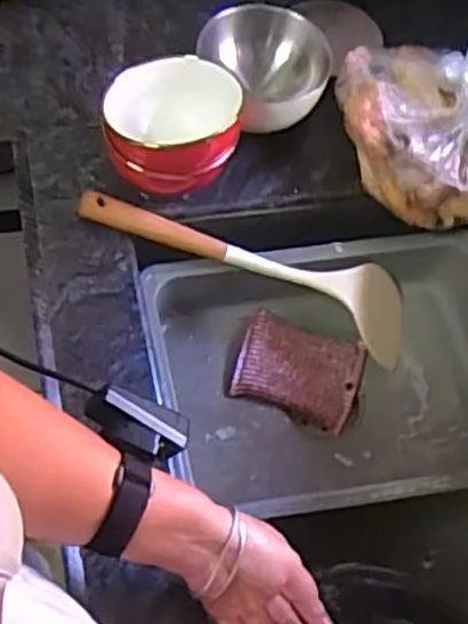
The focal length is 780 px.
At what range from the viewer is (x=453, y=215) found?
0.771 meters

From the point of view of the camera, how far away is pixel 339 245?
789mm

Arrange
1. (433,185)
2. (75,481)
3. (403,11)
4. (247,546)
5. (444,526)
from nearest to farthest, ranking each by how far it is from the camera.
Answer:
(75,481)
(247,546)
(433,185)
(444,526)
(403,11)

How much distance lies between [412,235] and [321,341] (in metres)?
0.139

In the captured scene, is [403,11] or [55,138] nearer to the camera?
[55,138]

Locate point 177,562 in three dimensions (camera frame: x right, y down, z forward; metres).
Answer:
(-0.038, 0.167, 0.513)

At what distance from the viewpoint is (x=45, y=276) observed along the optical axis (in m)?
0.699

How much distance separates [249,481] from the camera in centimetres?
73.2

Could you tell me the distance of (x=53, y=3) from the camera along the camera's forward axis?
89.6 cm

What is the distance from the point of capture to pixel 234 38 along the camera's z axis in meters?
0.828

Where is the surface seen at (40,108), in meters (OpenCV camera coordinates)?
(-0.202, -0.211, 0.799)

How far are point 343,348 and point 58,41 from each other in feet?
1.481

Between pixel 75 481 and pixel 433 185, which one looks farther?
pixel 433 185

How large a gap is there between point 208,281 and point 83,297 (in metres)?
0.146

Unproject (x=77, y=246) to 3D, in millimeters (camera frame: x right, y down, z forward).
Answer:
(-146, -60, 712)

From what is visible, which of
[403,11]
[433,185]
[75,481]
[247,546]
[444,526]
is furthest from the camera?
[403,11]

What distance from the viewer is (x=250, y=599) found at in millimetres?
573

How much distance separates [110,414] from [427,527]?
49.7cm

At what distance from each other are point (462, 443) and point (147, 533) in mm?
379

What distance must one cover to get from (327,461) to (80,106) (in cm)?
43.5

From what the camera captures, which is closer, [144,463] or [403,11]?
[144,463]

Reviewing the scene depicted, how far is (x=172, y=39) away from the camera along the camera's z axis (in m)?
0.854

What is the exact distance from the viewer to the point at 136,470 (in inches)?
19.63
